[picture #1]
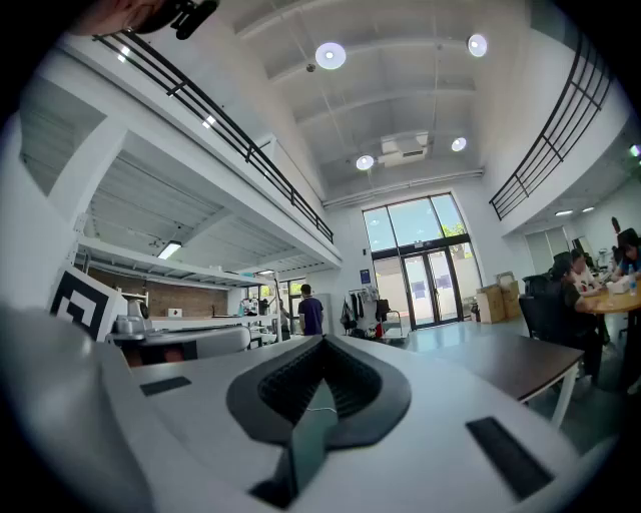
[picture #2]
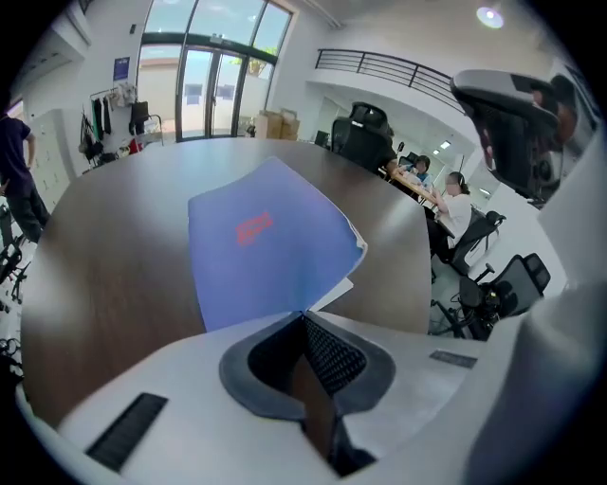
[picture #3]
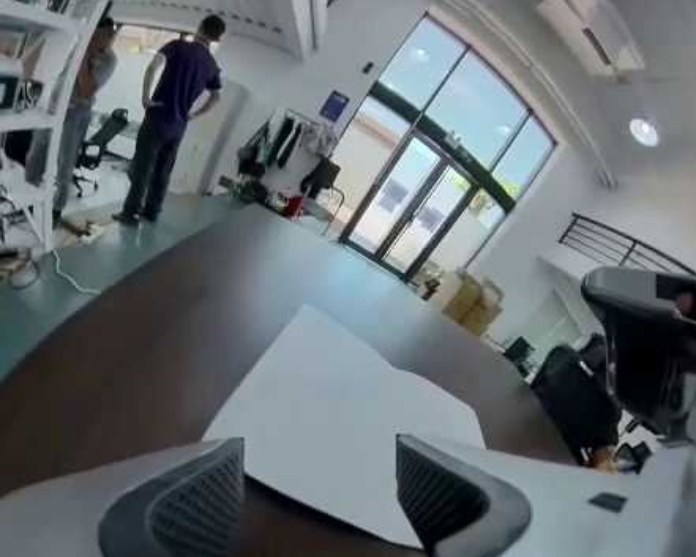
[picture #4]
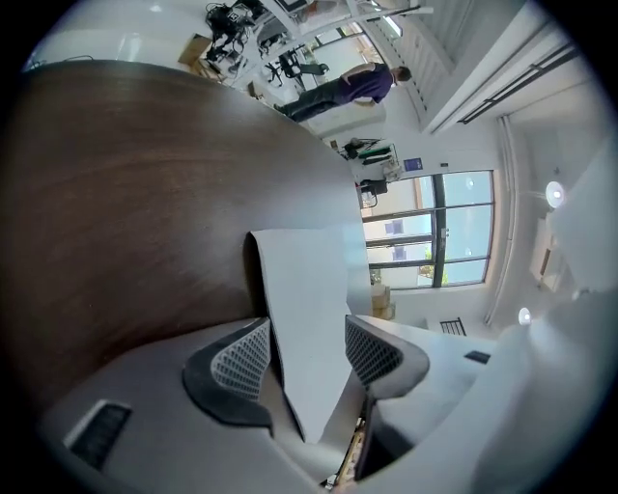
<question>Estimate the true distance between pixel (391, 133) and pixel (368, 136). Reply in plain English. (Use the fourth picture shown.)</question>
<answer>Close to 60 centimetres.</answer>
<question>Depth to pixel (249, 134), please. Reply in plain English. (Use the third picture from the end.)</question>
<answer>Somewhere near 364 centimetres.</answer>
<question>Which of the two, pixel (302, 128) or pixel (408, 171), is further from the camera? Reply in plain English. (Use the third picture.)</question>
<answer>Looks like pixel (408, 171).</answer>
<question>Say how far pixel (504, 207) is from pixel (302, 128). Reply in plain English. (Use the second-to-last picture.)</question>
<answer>roughly 418 centimetres</answer>
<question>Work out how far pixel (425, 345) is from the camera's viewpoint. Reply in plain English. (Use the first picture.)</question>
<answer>Approximately 283 centimetres.</answer>
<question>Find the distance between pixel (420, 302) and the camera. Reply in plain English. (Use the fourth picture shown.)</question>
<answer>Pixel (420, 302) sits about 401 centimetres away.</answer>
